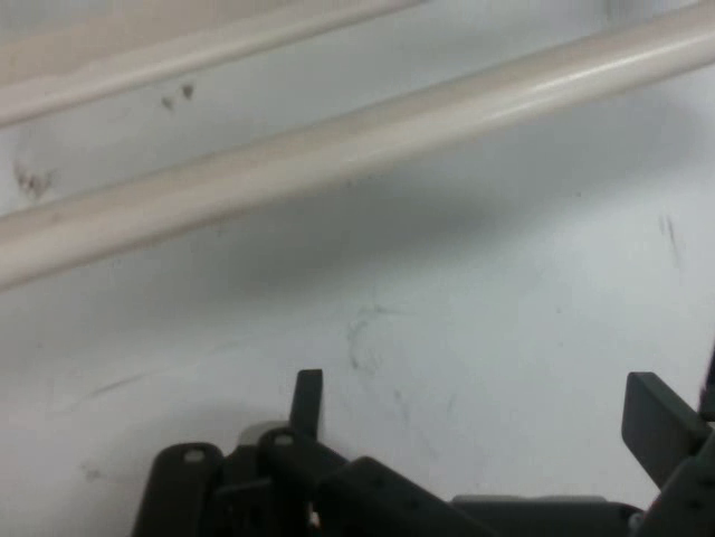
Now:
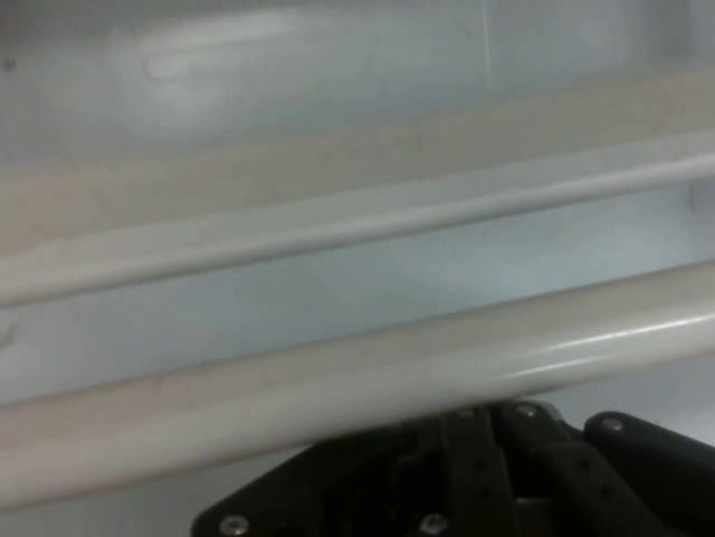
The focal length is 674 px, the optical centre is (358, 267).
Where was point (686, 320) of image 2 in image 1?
[545, 87]
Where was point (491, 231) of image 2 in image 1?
[432, 58]
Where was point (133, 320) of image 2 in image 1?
[142, 164]
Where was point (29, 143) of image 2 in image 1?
[29, 25]
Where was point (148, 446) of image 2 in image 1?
[169, 210]
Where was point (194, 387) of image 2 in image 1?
[195, 171]
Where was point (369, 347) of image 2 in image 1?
[316, 133]
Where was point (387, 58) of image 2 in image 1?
out of view
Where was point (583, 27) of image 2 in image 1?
out of view
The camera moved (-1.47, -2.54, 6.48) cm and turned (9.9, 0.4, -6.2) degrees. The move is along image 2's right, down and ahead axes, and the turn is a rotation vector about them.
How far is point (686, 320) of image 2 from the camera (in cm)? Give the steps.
Match in image 1: (545, 87)
Lens distortion: small
Without the rotation = (545, 87) rotated by (-9.9, -0.4, 6.2) degrees = (546, 228)
Shift in x = 546 - 686 = -140 px
Pixels from centre = 546 - 358 = 188 px
Depth = (focal length × move right - pixels from centre × move ahead) / shift = (674 × (-1.47) - 188 × 6.48) / (-140) = (-990.78 - 1218.24) / (-140) = -2209.02 / (-140) = 15.8 cm
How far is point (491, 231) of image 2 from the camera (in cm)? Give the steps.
Match in image 1: (432, 58)
Lens distortion: small
Without the rotation = (432, 58) rotated by (-9.9, -0.4, 6.2) degrees = (440, 189)
Shift in x = 440 - 491 = -51 px
Pixels from centre = 440 - 358 = 82 px
Depth = (focal length × move right - pixels from centre × move ahead) / shift = (674 × (-1.47) - 82 × 6.48) / (-51) = (-990.78 - 531.36) / (-51) = -1522.14 / (-51) = 29.8 cm
